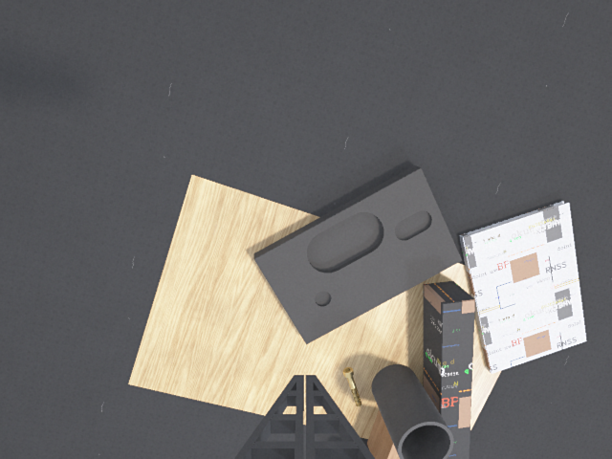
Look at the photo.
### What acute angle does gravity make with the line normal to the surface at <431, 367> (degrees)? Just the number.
90

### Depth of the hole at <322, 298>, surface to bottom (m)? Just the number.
0.004

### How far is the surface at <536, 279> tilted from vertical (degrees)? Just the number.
90

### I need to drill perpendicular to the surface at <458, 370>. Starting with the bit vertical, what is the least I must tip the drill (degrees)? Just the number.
0

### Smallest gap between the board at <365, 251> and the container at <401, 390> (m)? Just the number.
0.089

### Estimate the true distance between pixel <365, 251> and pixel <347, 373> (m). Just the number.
0.150

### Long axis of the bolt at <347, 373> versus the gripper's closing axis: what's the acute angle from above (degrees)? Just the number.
73

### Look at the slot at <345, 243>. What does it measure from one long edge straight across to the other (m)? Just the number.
0.047

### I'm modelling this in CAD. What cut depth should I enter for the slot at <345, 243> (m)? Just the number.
0.008

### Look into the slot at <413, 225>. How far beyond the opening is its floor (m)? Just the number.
0.004

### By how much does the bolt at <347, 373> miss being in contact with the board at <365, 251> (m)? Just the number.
0.062

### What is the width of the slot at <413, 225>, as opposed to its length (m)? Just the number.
0.023

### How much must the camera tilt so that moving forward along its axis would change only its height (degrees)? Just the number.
17

